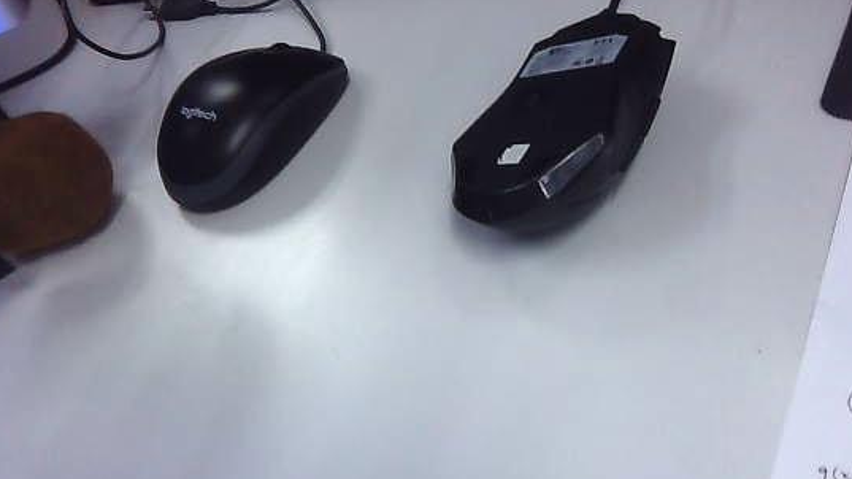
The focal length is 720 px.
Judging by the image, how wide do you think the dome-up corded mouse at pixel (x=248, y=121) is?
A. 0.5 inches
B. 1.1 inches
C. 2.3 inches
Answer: C
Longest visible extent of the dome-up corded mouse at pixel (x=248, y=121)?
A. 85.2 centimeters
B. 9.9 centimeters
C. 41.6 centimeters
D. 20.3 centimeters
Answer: B
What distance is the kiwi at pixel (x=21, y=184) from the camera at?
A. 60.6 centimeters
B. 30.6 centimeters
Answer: B
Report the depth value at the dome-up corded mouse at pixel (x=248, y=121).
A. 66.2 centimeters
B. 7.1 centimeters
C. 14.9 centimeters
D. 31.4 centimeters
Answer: D
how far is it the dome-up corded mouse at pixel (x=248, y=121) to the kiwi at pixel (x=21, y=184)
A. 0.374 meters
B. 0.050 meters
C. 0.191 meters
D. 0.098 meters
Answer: D
